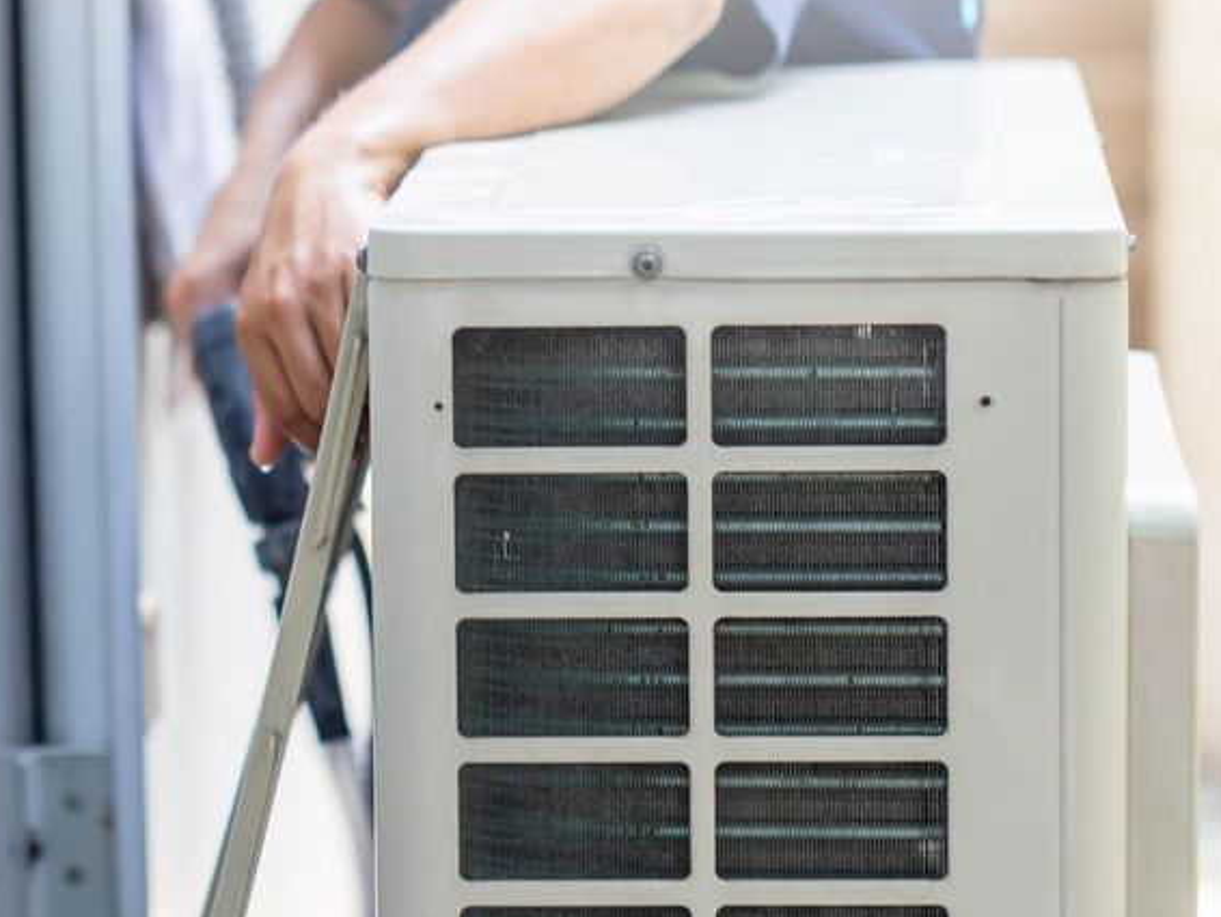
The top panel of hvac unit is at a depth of 1.78 metres.
